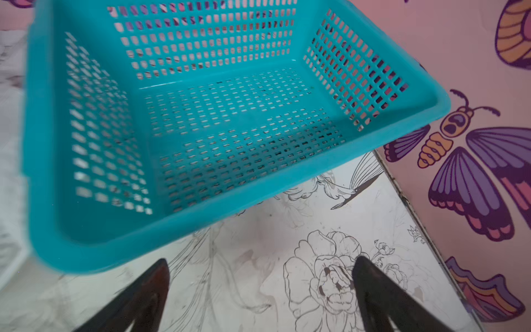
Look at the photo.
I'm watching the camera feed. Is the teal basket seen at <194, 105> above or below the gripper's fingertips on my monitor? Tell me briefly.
In the frame, the teal basket seen at <194, 105> is above the gripper's fingertips.
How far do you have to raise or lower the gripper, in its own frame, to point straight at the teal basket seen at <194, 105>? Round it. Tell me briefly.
Looks like 4 cm up.
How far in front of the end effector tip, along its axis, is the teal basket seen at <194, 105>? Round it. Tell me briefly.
21 cm or so.
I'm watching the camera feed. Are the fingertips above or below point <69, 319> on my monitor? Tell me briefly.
In the shot, the fingertips are above point <69, 319>.
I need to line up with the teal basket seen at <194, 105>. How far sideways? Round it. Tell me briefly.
Should be 10 cm to the left.
